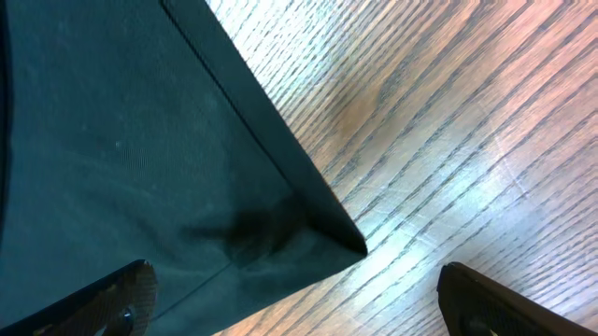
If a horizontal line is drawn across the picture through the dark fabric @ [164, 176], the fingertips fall below it.
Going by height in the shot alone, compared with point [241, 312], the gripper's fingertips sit higher.
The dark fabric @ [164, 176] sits 16.0 cm from the camera.
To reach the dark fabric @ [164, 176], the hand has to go left.
